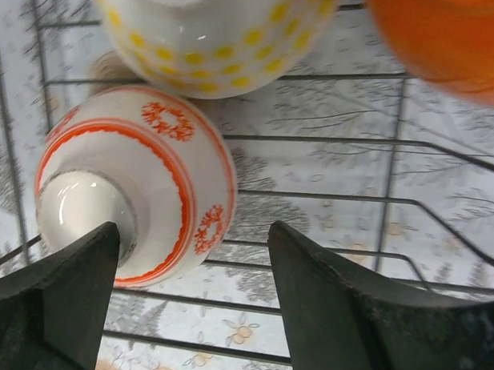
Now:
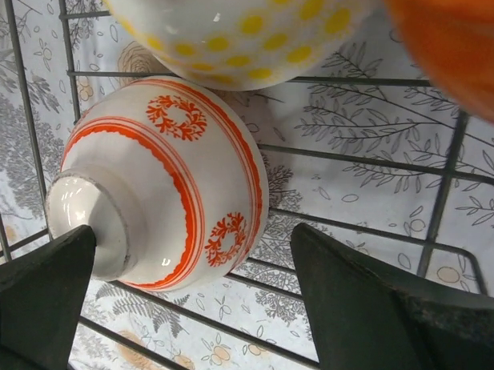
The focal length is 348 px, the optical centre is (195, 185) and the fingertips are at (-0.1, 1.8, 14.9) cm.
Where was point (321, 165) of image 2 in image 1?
[290, 152]
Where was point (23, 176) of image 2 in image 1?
out of view
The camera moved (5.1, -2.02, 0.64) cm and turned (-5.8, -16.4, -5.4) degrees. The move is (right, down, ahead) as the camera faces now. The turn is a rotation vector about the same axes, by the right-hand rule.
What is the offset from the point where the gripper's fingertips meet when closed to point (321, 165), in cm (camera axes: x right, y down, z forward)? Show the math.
Same point in image 1: (290, 152)
Lens distortion: small
Without the rotation = (290, 152) rotated by (5.8, 16.4, 5.4) degrees = (417, 125)
Parallax in x = 417 - 321 = 96 px
Pixels from centre = 417 - 195 = 222 px
Depth = (focal length · move right - pixels from centre · move ahead) / parallax = (348 · 5.1 - 222 · 0.64) / 96 = (1774.8 - 142.08) / 96 = 1632.72 / 96 = 17.0 cm
Right of the camera = (x - centre x) · depth / focal length = (321 - 195) · 17.0 / 348 = 6.2 cm
Down from the camera = (y - centre y) · depth / focal length = (165 - 185) · 17.0 / 348 = -1.0 cm
From the fingertips = (right, down, depth) - fingertips = (6.2, -1.0, 17.0) - (-0.1, 1.8, 14.9) = (6.3, -2.8, 2.1) cm
Would closing now pinch that exact spot? no
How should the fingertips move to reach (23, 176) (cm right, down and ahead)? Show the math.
Same point in image 1: out of view, so can't triangulate
Estimated depth ≈ 30.7 cm
Right of the camera = (x - centre x) · depth / focal length = (23 - 195) · 30.7 / 348 = -15.2 cm
Down from the camera = (y - centre y) · depth / focal length = (176 - 185) · 30.7 / 348 = -0.8 cm
From the fingertips = (right, down, depth) - fingertips = (-15.2, -0.8, 30.7) - (-0.1, 1.8, 14.9) = (-15.1, -2.6, 15.8) cm
Would closing now pinch that exact spot? no
